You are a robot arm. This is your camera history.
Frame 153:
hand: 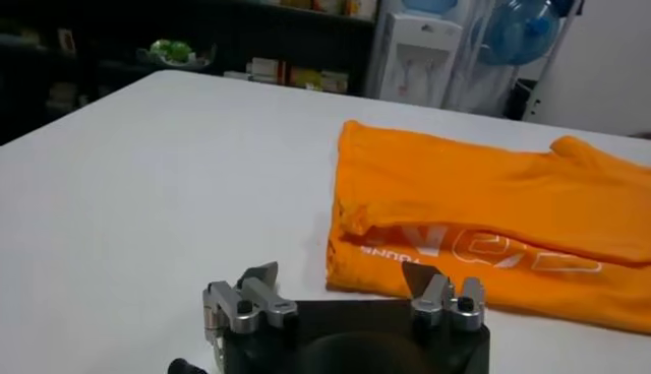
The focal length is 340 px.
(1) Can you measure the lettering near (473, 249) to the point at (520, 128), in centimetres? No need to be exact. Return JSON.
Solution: {"result_cm": 41}
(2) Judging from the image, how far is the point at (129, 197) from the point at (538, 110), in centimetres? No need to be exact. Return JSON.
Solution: {"result_cm": 217}
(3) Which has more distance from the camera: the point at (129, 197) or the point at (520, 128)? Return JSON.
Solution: {"result": "point at (520, 128)"}
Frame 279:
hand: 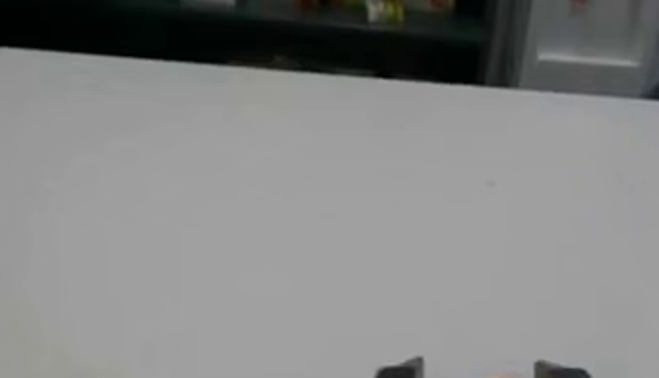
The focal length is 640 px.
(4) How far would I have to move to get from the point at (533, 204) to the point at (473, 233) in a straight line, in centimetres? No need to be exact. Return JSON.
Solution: {"result_cm": 4}
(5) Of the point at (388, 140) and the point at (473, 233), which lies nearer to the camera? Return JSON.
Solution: {"result": "point at (473, 233)"}
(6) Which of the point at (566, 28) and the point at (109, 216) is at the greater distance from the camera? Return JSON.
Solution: {"result": "point at (566, 28)"}
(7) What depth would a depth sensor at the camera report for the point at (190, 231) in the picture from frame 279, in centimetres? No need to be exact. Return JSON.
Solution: {"result_cm": 30}
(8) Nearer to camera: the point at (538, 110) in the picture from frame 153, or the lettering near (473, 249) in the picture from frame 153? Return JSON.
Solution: {"result": "lettering near (473, 249) in the picture from frame 153"}
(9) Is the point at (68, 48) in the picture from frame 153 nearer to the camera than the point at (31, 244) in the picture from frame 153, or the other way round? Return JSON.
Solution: {"result": "point at (31, 244) in the picture from frame 153"}
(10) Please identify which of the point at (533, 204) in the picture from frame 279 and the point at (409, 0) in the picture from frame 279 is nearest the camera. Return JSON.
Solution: {"result": "point at (533, 204) in the picture from frame 279"}
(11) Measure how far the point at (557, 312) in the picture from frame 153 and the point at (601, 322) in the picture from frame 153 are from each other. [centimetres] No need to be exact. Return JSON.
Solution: {"result_cm": 3}
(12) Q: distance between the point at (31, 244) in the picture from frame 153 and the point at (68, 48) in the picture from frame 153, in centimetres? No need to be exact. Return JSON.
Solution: {"result_cm": 210}
